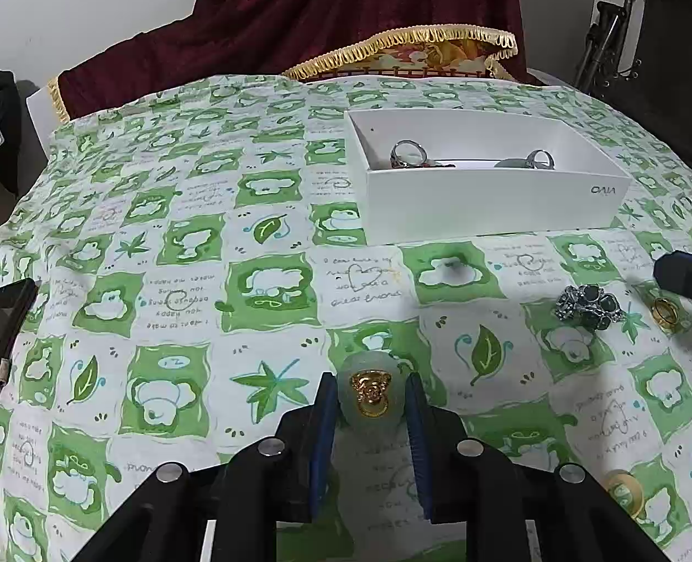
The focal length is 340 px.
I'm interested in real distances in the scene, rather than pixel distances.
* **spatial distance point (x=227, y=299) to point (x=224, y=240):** 4.5cm.
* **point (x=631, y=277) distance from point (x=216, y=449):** 24.6cm.
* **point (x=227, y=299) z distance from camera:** 15.8cm.
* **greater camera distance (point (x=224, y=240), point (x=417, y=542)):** Point (x=224, y=240).
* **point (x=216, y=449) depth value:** 11.0cm.
